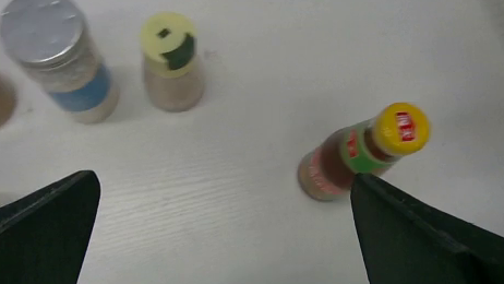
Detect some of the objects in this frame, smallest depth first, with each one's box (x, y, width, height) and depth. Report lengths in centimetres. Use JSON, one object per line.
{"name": "bottle with yellow cap", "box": [298, 103, 133, 98], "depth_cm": 34.0}
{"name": "bottle with yellow cap", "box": [141, 12, 63, 99], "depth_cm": 38.0}

